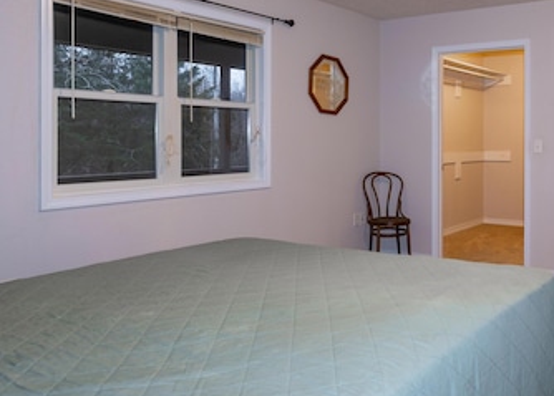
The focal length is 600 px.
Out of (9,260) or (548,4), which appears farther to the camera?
(548,4)

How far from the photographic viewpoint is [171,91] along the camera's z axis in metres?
3.96

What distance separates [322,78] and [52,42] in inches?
92.1

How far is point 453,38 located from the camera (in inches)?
204

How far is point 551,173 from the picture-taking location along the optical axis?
4.77 m

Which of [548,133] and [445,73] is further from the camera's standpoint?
[445,73]

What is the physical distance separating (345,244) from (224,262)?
9.56 feet

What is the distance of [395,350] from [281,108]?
11.0 ft

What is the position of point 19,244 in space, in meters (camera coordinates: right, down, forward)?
(-1.26, 0.22, 3.19)

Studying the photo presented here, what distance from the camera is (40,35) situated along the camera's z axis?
3190 millimetres

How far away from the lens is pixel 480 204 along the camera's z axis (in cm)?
826

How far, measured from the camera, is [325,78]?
5.02 metres

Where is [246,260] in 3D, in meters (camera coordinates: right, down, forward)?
(-0.12, 0.26, 2.57)

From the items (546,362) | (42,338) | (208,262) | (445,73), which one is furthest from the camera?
(445,73)

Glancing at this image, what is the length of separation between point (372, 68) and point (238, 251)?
332cm

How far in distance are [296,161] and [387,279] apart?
2713mm

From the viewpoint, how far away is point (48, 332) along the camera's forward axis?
1704mm

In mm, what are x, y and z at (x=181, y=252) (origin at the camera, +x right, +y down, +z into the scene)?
(-418, 240, 2796)

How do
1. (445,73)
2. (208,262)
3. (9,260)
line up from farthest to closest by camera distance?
(445,73) → (9,260) → (208,262)

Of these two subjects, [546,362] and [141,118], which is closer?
[546,362]

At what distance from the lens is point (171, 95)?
13.0 feet

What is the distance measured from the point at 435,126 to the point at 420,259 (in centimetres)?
320

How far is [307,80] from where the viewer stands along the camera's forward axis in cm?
482
